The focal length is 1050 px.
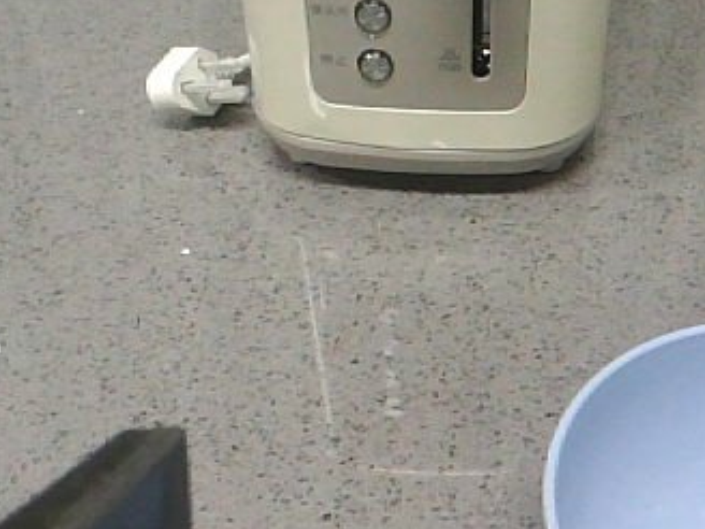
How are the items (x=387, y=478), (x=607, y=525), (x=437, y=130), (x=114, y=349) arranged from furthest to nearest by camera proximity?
(x=437, y=130)
(x=114, y=349)
(x=387, y=478)
(x=607, y=525)

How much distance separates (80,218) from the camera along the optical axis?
0.446 meters

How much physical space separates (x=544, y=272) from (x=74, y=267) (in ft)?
0.596

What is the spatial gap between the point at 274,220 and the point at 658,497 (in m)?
0.203

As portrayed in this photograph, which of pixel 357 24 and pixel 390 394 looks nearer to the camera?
pixel 390 394

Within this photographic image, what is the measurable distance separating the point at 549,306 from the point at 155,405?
143 mm

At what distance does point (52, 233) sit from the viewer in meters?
0.439

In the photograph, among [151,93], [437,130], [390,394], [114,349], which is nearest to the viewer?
[390,394]

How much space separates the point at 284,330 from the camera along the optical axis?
0.385 m

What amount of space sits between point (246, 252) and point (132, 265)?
1.71 inches

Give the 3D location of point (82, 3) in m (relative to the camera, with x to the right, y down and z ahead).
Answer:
(-0.149, -0.145, 0.604)

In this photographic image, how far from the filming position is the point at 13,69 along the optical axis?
0.548 metres

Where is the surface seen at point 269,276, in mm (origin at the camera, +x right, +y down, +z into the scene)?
(-31, 4, 409)

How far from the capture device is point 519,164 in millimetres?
426

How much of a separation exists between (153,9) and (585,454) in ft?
1.335

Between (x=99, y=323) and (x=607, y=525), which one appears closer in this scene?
(x=607, y=525)

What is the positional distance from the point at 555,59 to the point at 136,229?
181 millimetres

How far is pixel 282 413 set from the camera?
35.4 cm

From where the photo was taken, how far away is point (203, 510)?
1.071 ft

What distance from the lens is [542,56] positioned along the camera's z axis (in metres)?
0.394

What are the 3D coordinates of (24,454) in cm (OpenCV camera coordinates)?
(-10.3, 6.0, 35.0)

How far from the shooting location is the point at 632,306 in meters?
0.383
